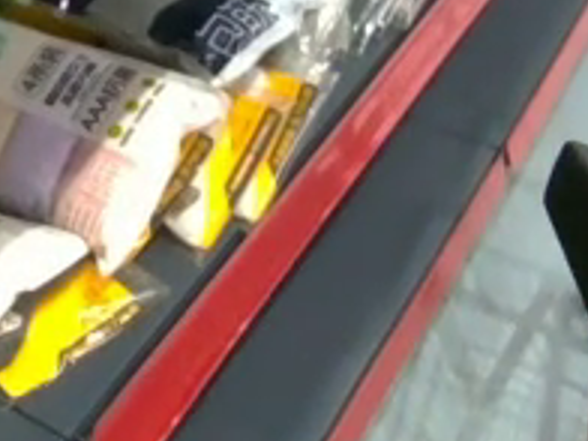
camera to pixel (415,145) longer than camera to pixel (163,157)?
yes
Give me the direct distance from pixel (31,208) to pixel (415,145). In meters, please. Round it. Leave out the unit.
0.80
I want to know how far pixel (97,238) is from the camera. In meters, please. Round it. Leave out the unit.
0.56
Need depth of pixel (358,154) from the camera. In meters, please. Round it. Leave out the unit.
0.74
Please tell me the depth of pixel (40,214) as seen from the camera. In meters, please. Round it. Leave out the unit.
0.57
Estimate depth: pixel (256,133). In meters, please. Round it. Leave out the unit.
0.63
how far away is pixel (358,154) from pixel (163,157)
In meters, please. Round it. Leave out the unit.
0.20
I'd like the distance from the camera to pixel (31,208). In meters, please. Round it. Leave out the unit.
0.58
